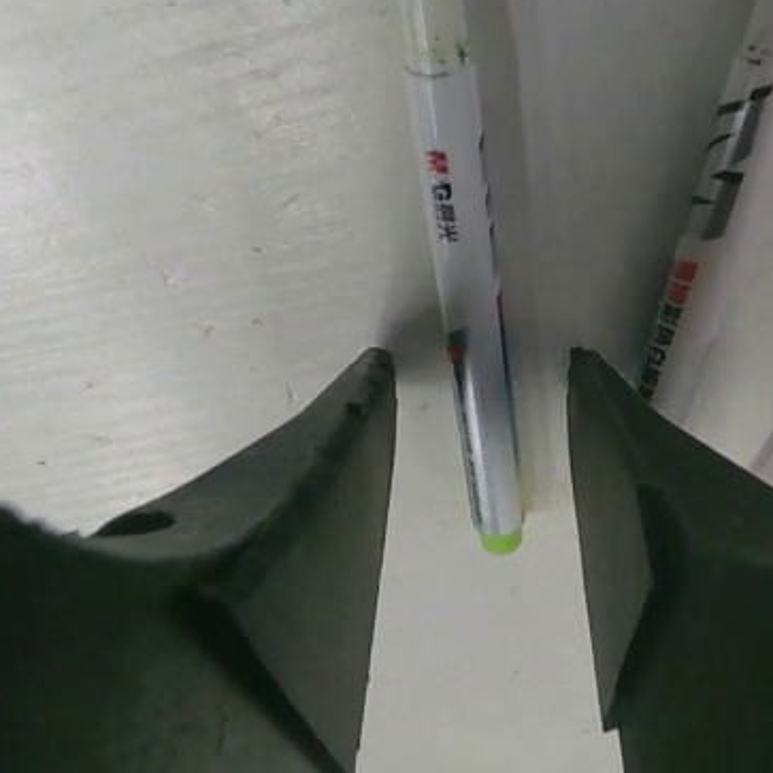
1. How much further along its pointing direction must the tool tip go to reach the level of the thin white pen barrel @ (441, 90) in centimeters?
1.2 cm.
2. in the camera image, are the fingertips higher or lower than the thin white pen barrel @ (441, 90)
Lower.
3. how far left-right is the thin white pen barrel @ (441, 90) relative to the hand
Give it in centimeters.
Left: 0.6 cm.
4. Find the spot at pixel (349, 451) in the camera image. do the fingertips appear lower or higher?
Higher.
